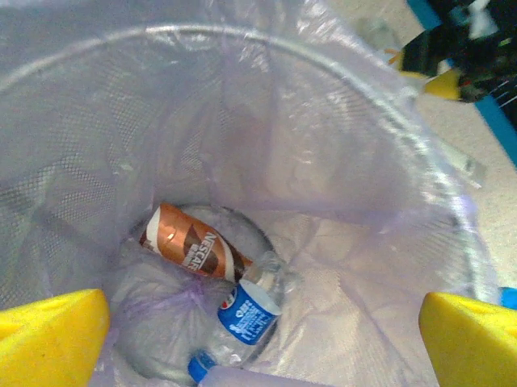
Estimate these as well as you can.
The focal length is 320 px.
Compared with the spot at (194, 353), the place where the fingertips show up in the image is higher.
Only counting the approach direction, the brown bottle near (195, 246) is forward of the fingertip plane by 21.3 cm.
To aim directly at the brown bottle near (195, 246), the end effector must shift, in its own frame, down.
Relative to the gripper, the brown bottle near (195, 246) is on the left.
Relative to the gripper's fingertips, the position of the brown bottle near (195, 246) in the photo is higher.
